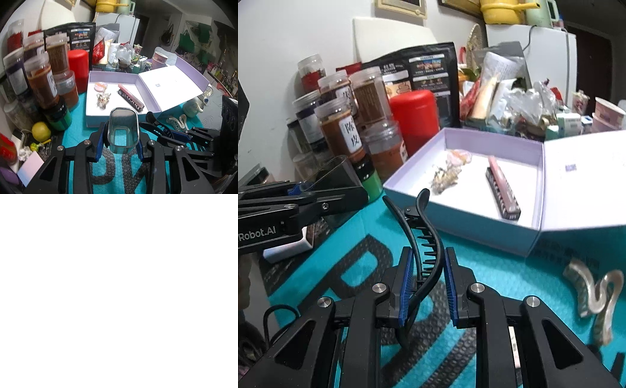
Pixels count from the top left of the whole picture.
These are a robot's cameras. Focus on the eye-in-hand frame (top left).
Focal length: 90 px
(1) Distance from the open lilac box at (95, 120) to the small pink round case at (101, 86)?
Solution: 17.4 cm
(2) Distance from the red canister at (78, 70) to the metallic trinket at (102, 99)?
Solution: 12.8 cm
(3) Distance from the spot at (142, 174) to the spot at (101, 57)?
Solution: 47.6 cm
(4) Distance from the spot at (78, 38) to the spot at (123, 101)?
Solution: 32.3 cm
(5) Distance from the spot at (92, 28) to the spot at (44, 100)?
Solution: 35.4 cm
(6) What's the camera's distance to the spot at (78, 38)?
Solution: 28.7 cm
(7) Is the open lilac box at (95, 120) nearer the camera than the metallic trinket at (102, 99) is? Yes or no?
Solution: yes
